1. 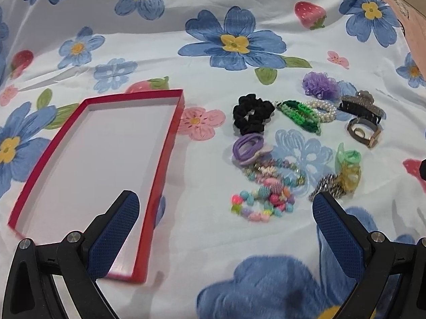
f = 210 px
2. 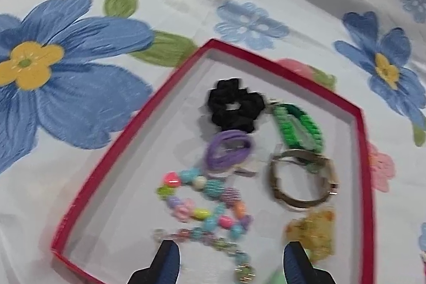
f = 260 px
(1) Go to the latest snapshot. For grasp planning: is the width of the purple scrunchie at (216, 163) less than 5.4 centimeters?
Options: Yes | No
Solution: Yes
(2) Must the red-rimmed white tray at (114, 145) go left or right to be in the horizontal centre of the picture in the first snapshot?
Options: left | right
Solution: right
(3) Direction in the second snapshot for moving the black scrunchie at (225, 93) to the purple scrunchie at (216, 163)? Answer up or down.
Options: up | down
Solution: down
